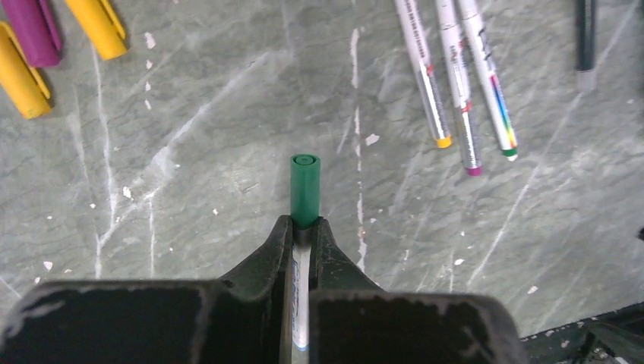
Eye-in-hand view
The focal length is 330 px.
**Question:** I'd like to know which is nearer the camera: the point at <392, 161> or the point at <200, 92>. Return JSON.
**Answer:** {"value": "point at <200, 92>"}

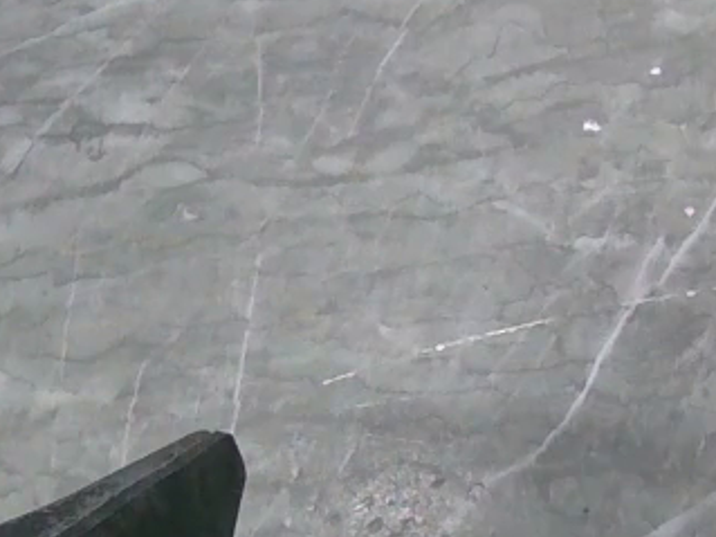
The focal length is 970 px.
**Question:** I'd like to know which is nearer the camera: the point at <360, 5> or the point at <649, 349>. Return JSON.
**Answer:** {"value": "point at <649, 349>"}

